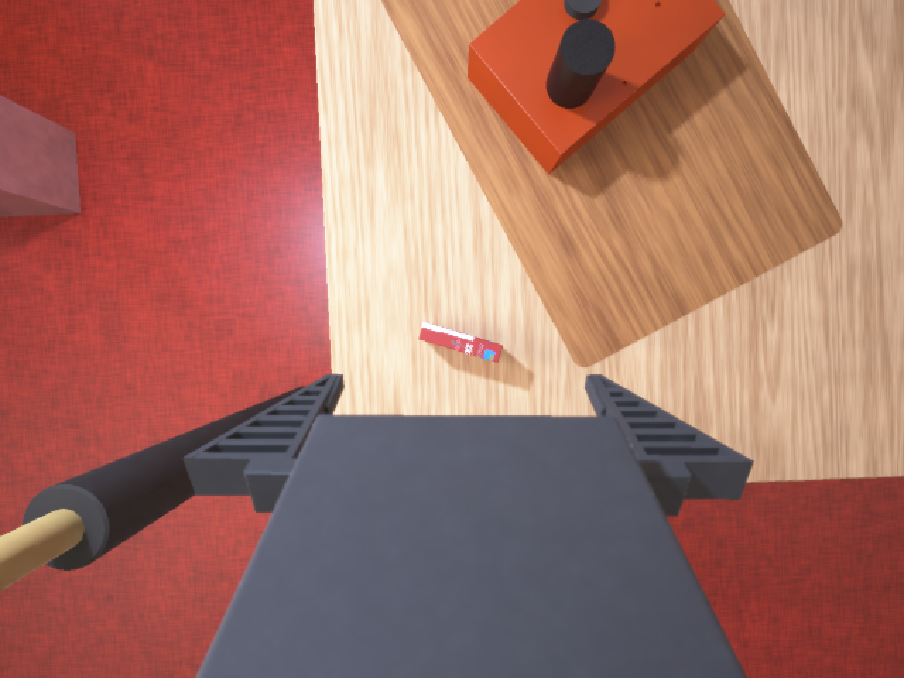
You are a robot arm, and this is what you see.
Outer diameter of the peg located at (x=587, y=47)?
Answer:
1.7 inches
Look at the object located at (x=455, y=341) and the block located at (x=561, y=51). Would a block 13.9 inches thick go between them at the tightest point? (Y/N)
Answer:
N
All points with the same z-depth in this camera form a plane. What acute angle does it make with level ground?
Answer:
2°
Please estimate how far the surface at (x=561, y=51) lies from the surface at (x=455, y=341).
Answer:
10.0 inches
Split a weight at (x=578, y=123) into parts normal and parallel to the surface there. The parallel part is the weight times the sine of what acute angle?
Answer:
0°
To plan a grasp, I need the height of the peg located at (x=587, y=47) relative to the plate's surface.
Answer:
2.2 inches
